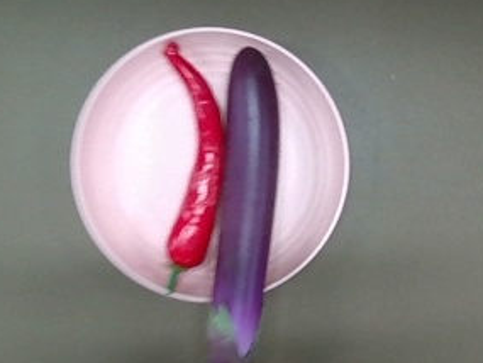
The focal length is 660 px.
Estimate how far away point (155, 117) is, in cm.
48.7
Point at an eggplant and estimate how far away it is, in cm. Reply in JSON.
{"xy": [251, 143], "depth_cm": 44.8}
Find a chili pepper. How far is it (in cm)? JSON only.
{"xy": [192, 233], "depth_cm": 46.8}
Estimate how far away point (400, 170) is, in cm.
50.9
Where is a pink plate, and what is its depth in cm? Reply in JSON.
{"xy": [136, 134], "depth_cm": 48.5}
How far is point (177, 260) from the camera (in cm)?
47.0
